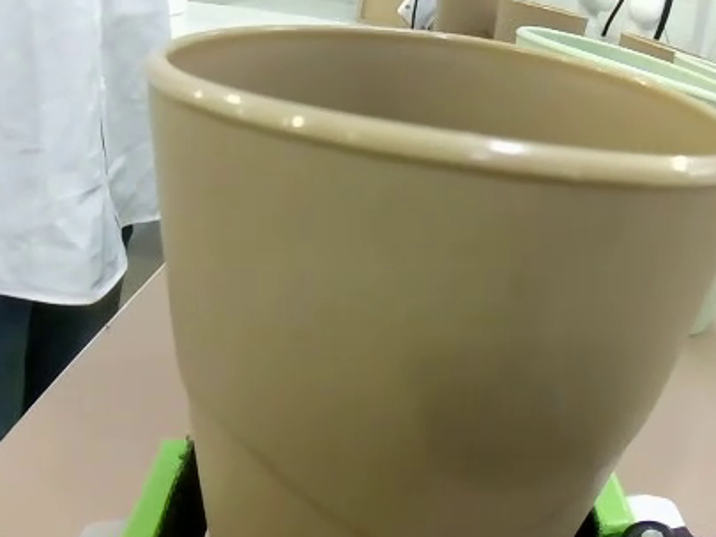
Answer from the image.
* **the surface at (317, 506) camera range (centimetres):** 7.3
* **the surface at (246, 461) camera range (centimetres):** 7.4
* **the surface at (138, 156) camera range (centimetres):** 58.2
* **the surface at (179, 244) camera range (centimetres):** 6.5
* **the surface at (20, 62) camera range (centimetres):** 39.0
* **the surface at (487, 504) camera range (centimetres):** 7.2
